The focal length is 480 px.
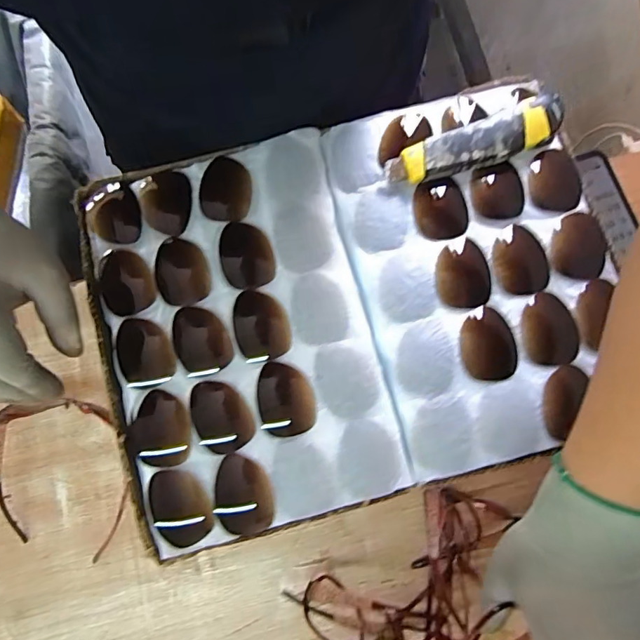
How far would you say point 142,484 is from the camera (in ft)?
1.235

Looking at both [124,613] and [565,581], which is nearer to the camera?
[565,581]

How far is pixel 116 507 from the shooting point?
1.581ft

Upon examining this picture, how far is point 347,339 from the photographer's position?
39.2 cm

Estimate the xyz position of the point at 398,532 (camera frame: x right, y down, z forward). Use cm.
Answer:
(7.9, 21.1, 47.0)

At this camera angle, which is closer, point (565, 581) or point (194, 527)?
point (565, 581)

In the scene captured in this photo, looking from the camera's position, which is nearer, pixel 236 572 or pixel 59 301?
pixel 59 301

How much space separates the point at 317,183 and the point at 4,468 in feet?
1.389

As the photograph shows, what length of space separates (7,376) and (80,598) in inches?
11.54

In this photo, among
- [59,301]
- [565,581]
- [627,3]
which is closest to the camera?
[565,581]

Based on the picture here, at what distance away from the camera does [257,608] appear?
18.01 inches

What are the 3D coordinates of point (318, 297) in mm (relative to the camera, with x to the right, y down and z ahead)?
(-1, -18, 401)

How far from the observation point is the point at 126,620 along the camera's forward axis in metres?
0.456

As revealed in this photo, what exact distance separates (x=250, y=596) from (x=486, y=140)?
47.1 centimetres

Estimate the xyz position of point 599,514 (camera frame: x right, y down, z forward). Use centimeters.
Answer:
(15.8, 11.0, 26.9)

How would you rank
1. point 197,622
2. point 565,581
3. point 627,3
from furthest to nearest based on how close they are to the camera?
1. point 627,3
2. point 197,622
3. point 565,581

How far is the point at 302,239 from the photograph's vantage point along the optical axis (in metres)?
0.411

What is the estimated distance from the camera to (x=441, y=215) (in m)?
0.433

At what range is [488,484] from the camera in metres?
0.476

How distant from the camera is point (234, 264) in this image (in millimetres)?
444

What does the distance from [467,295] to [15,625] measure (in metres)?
0.537

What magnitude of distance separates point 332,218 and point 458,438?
20.9 cm

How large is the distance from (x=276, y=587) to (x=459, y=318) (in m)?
0.312
